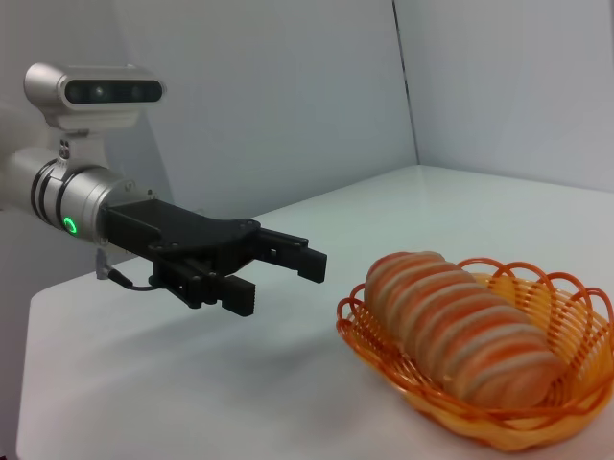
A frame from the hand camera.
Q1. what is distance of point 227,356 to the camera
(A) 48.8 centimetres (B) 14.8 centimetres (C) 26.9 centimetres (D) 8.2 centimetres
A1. A

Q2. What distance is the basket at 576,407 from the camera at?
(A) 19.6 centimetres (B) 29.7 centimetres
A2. B

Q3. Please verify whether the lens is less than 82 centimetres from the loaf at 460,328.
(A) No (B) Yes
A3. B

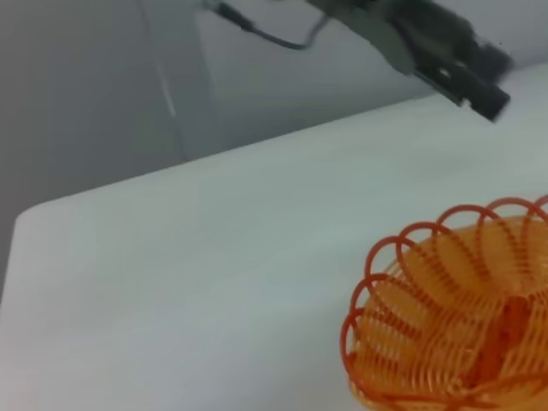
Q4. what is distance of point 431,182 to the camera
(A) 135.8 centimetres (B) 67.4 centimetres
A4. B

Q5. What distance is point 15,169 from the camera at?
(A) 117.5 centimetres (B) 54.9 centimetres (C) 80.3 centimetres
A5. A

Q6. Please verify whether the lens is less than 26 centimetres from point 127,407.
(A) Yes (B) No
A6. B

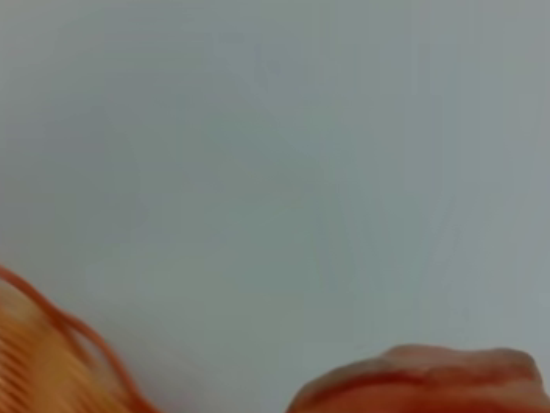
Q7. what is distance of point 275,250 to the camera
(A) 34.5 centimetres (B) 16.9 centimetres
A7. A

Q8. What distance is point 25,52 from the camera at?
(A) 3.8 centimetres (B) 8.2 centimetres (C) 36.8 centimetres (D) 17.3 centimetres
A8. C

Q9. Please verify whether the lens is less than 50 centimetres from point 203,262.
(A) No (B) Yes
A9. B

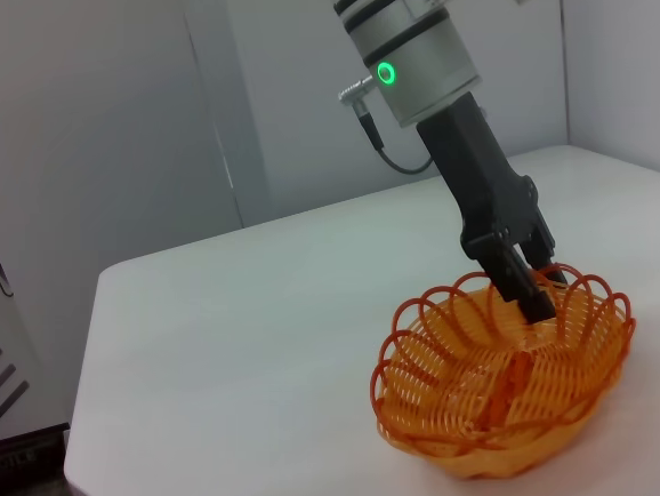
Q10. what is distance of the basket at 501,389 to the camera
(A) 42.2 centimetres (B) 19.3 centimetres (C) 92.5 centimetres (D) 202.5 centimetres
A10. A

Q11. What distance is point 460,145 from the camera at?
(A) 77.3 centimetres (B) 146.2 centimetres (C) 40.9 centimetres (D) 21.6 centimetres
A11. C

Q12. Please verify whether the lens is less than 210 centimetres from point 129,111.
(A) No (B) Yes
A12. B

